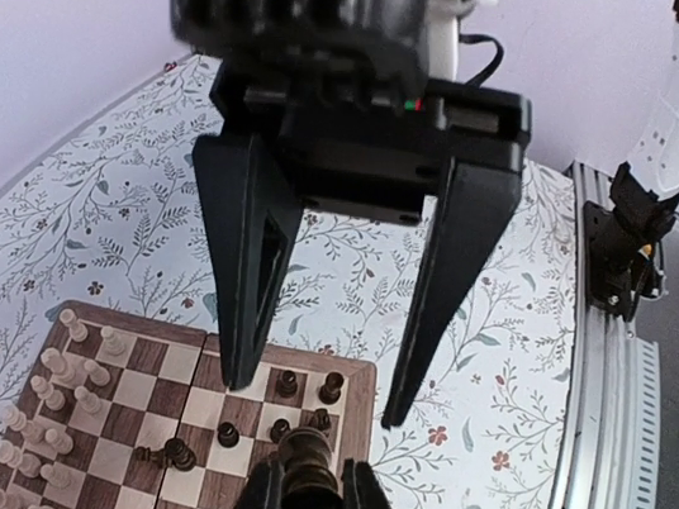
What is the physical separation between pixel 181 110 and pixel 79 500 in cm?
53.8

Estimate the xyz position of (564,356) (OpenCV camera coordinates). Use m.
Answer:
(0.238, 0.106, 0.406)

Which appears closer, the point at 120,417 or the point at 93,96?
the point at 120,417

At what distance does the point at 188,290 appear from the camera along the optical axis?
39.8cm

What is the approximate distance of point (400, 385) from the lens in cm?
12.1

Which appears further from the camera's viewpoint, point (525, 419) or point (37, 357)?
point (525, 419)

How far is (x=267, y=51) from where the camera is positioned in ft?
0.230

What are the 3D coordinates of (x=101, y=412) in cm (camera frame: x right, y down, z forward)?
(-18.2, 12.2, 28.3)

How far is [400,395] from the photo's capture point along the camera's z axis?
12.2 cm

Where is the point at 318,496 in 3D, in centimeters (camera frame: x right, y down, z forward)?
(-0.4, 5.2, 8.3)

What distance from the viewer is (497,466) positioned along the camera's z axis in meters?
0.325

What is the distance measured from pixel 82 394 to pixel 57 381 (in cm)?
5.0

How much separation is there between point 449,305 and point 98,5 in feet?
2.197

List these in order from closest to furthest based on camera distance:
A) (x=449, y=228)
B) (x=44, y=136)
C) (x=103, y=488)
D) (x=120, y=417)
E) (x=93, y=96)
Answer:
(x=449, y=228) < (x=103, y=488) < (x=120, y=417) < (x=44, y=136) < (x=93, y=96)

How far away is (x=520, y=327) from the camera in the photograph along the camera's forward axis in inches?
16.65

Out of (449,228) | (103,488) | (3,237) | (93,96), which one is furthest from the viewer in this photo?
(93,96)

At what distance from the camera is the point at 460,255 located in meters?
0.113

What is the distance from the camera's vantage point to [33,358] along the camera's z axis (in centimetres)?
32.1

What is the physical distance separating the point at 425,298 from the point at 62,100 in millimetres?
639

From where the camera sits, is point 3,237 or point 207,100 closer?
point 3,237

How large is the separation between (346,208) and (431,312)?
0.221 feet

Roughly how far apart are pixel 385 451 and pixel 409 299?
0.514 feet

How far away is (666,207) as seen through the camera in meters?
0.385
